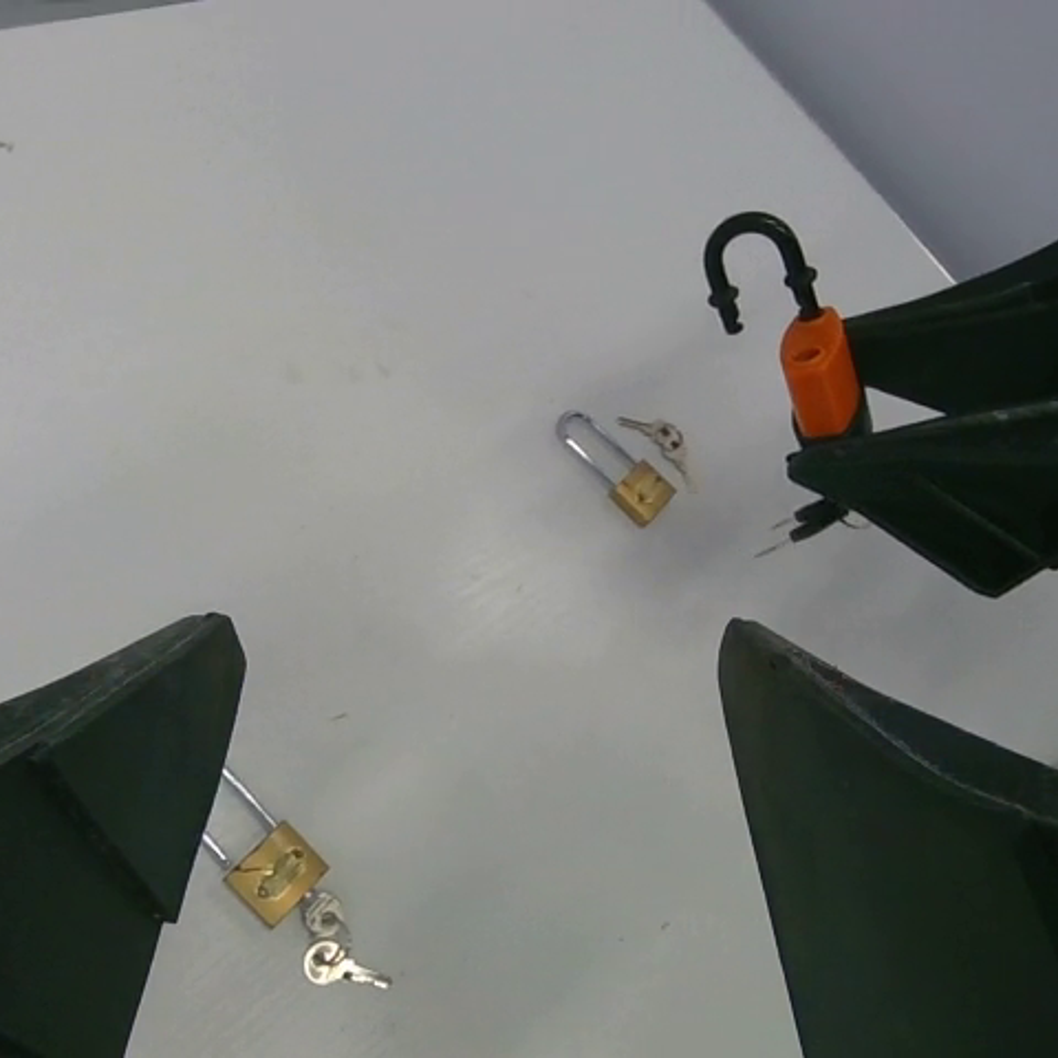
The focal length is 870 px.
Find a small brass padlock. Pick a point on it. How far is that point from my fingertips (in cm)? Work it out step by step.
Where the fingertips would meet: at (476, 631), depth ≈ 15.0 cm
Small brass padlock: at (642, 494), depth ≈ 45.7 cm
Ahead = object depth - fingertip depth = 45.7 - 15.0 = 30.7 cm
Right of the fingertips ≈ 7.8 cm
Down from the fingertips ≈ -3.9 cm
Total distance = √(ahead² + right² + down²) = √(30.7² + 7.8² + (-3.9)²) = 31.9 cm
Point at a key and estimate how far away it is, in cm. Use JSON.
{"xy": [329, 964], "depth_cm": 32.3}
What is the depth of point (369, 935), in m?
0.334
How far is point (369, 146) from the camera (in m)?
0.505
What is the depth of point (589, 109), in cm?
59.7
